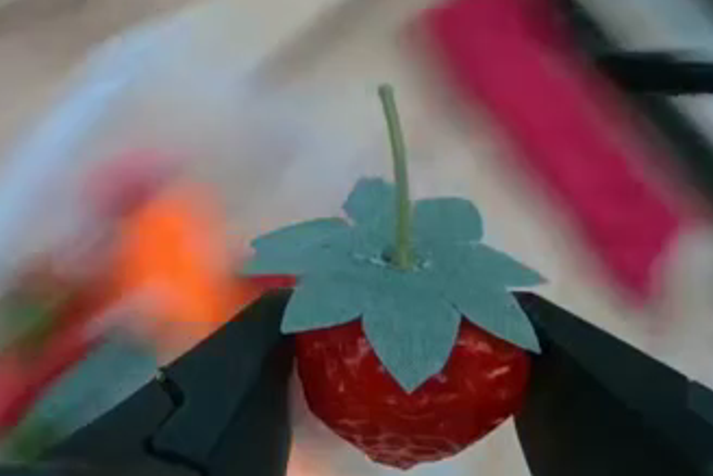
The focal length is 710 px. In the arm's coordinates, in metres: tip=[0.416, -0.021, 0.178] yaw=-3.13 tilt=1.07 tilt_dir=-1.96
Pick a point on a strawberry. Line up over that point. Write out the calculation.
Strawberry: pixel (409, 372)
Spot straight below the gripper: (401, 321)
Gap right in the image ~ -0.014 m
Gap up in the image ~ -0.016 m
Image right, in the arm's axes = (cos(yaw), sin(yaw)) = (cos(-3.13), sin(-3.13)) = (-1.000, -0.012)
Image up, in the arm's axes = (-sin(yaw), cos(yaw)) = (0.012, -1.000)
Move = gap right * image right + gap up * image up = -0.014 * (-1.000, -0.012) + (-0.016) * (0.012, -1.000) = (0.014, 0.016) m
Target = tip + move = (0.416, -0.021) + (0.014, 0.016) = (0.430, -0.005) m
Length of the move = sqrt(0.014**2 + 0.016**2) = 0.021 m
Lined up already (within 0.02 m)? 0.021 >= 0.02, so no
